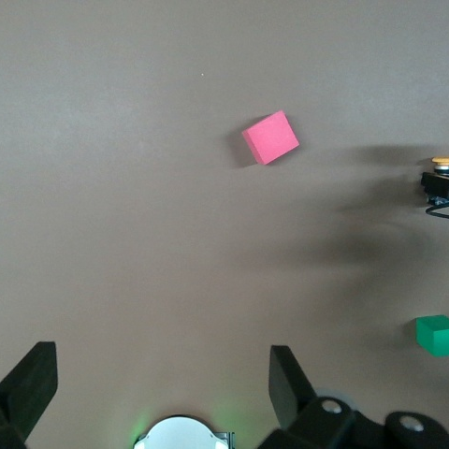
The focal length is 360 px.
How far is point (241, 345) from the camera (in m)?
0.677
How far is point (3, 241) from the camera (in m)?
0.651
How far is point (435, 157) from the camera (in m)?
0.578
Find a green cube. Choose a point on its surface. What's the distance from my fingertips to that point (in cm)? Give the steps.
Where the fingertips would meet: at (163, 365), depth ~ 16.4 cm
Green cube: at (440, 336), depth ~ 60.8 cm
Forward = object depth - fingertip depth = 60.8 - 16.4 = 44.4 cm
Right of the fingertips ~ 44.0 cm
Down from the fingertips ~ 12.0 cm
Distance = sqrt(forward**2 + right**2 + down**2) = sqrt(44.4**2 + 44.0**2 + 12.0**2) = 63.7 cm
